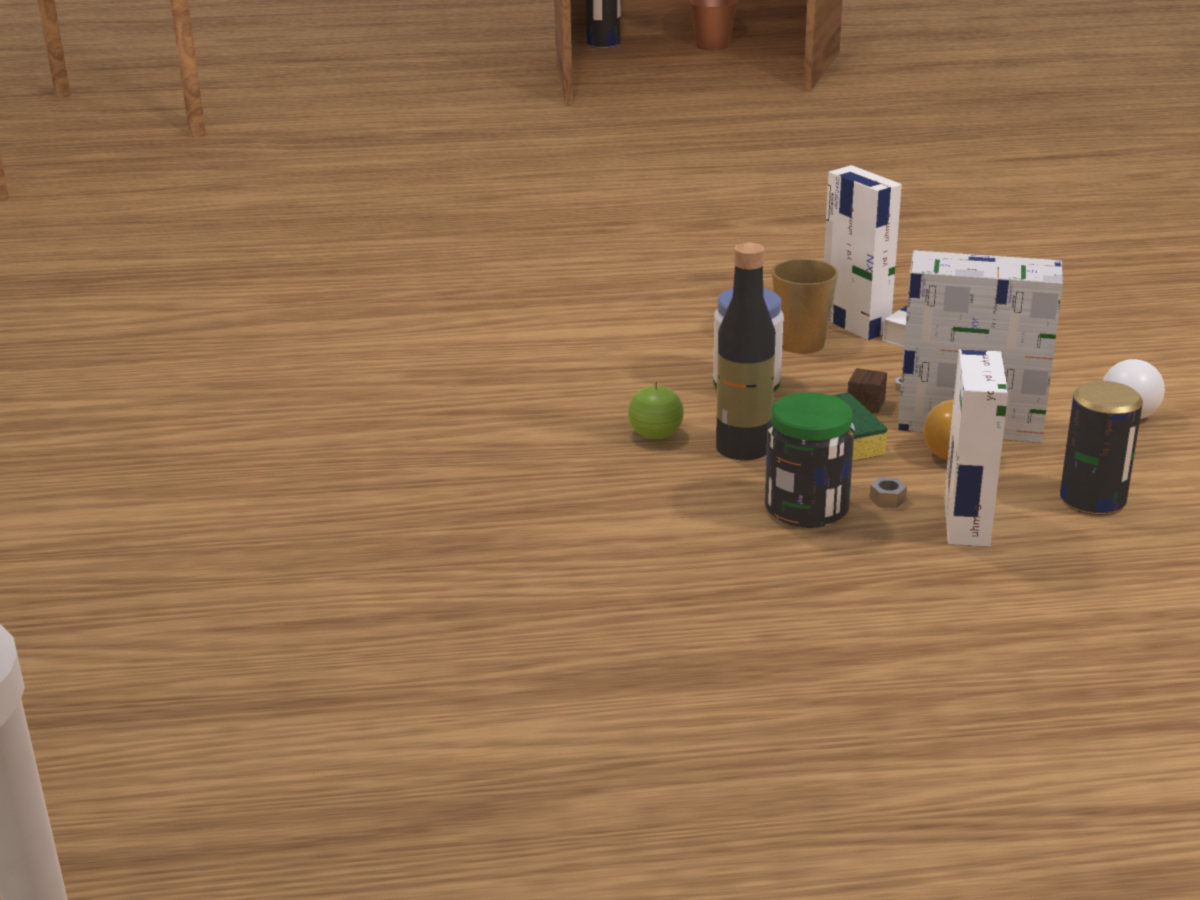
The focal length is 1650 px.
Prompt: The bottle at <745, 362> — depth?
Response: 5.6 ft

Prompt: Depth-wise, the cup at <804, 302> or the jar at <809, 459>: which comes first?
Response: the jar

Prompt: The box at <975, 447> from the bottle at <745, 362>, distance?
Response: 0.9 ft

